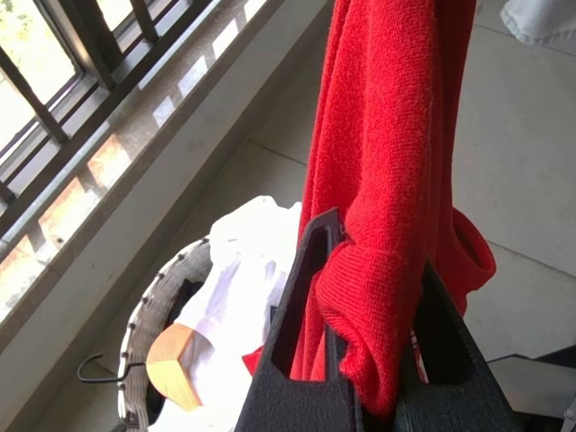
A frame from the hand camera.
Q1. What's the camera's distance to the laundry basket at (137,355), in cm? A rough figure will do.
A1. approx. 72 centimetres

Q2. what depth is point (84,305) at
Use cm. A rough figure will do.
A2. approx. 97 centimetres

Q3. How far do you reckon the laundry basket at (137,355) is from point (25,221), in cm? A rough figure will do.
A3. approx. 34 centimetres

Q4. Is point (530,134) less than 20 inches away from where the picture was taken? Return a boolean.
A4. false

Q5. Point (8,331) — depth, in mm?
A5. approx. 835 millimetres

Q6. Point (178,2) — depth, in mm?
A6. approx. 1061 millimetres

